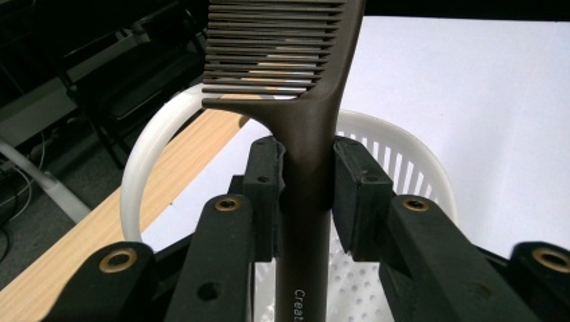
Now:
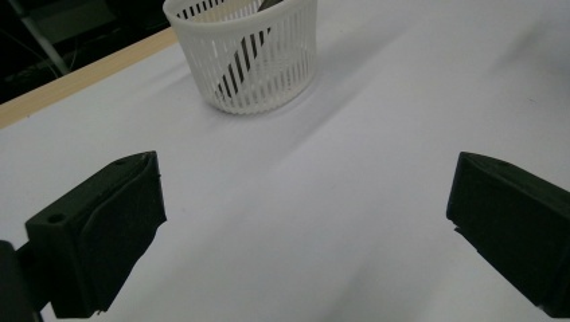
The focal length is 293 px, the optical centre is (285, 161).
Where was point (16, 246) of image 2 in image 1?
out of view
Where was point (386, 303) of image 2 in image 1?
out of view
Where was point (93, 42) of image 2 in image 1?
[62, 128]
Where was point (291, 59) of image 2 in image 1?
out of view
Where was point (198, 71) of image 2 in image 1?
out of view
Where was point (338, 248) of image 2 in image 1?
out of view
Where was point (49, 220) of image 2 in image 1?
on the gripper
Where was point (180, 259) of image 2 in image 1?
out of view
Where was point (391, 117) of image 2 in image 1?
out of view
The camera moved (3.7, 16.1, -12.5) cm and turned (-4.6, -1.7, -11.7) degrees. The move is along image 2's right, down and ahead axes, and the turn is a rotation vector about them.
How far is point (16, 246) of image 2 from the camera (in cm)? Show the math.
Match in image 1: out of view, so can't triangulate
Estimated depth: about 20.6 cm
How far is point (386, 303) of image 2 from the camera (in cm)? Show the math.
Match in image 1: out of view, so can't triangulate
Estimated depth: about 16.3 cm
